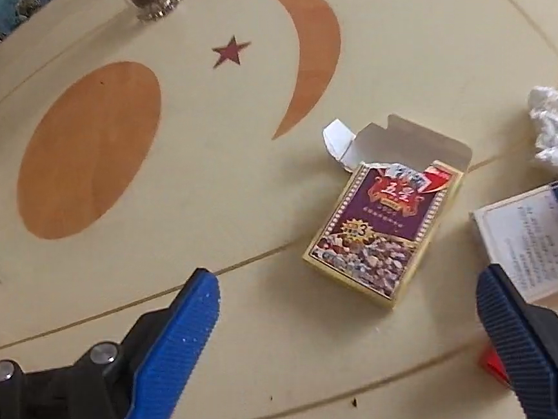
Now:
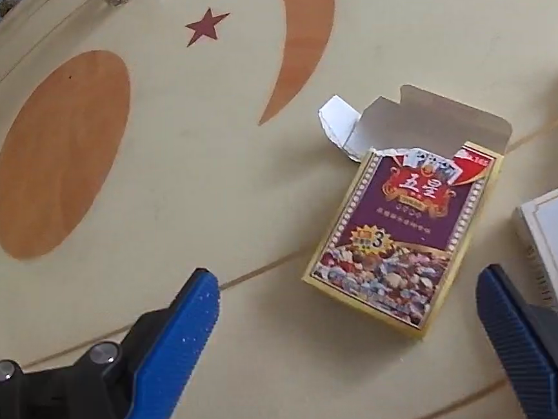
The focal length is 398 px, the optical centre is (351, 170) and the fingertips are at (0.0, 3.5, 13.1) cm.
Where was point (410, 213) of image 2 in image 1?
[388, 212]
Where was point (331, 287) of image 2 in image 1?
[324, 264]
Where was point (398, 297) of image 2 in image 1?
[375, 274]
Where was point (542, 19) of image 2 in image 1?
[511, 64]
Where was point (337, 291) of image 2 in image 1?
[329, 267]
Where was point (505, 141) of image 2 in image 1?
[467, 162]
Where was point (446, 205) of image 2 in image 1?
[415, 207]
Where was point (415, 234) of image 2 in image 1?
[390, 227]
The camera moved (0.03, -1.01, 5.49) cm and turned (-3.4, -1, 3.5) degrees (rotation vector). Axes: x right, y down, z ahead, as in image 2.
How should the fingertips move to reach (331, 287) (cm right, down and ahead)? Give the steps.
In image 1: (324, 264)
Lens distortion: small
Without the rotation = (324, 264) rotated by (3.4, 1, -3.5) degrees = (336, 241)
Parallax in y = 241 - 287 = -46 px
Pixels from centre = 241 - 170 = 71 px
Depth = (focal length · move down - pixels from centre · move ahead) / parallax = (398 · (-1.01) - 71 · 5.49) / (-46) = (-401.98 - 389.79) / (-46) = -791.77 / (-46) = 17.2 cm
Right of the camera = (x - centre x) · depth / focal length = (331 - 351) · 17.2 / 398 = -0.9 cm
Down from the camera = (y - centre y) · depth / focal length = (287 - 170) · 17.2 / 398 = 5.1 cm
From the fingertips = (right, down, depth) - fingertips = (-0.9, 5.1, 17.2) - (0.0, 3.5, 13.1) = (-0.9, 1.6, 4.1) cm
Between the fingers? no
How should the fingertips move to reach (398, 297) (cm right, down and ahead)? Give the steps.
In image 1: (375, 274)
Lens distortion: small
Without the rotation = (375, 274) rotated by (3.4, 1, -3.5) degrees = (387, 247)
Parallax in y = 247 - 297 = -50 px
Pixels from centre = 247 - 170 = 77 px
Depth = (focal length · move down - pixels from centre · move ahead) / parallax = (398 · (-1.01) - 77 · 5.49) / (-50) = (-401.98 - 422.73) / (-50) = -824.71 / (-50) = 16.5 cm
Right of the camera ≈ 2.1 cm
Down from the camera ≈ 5.5 cm
From the fingertips = (right, down, depth) - fingertips = (2.1, 5.5, 16.5) - (0.0, 3.5, 13.1) = (2.1, 2.0, 3.4) cm
Between the fingers? no
